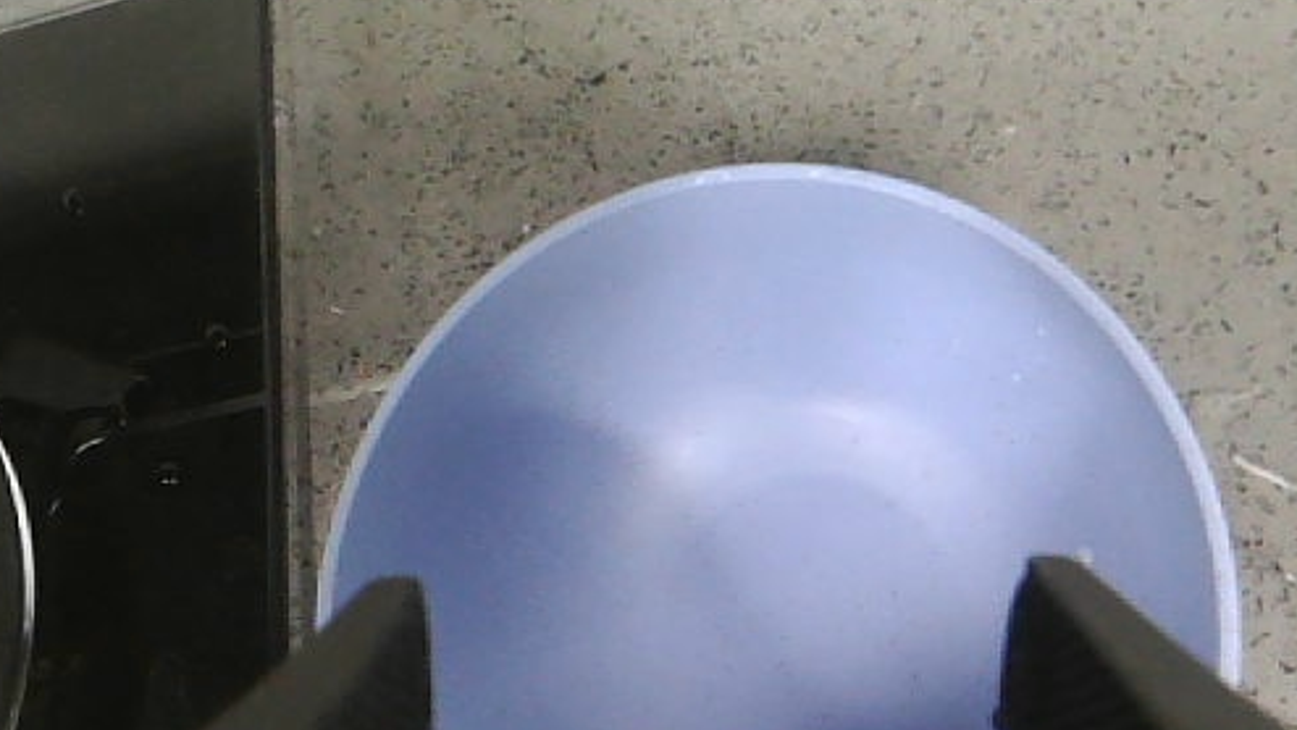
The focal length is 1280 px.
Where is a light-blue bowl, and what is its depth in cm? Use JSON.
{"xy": [720, 476], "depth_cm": 28.2}
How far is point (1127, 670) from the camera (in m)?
0.091
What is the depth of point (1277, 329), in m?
0.273
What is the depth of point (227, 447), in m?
0.314
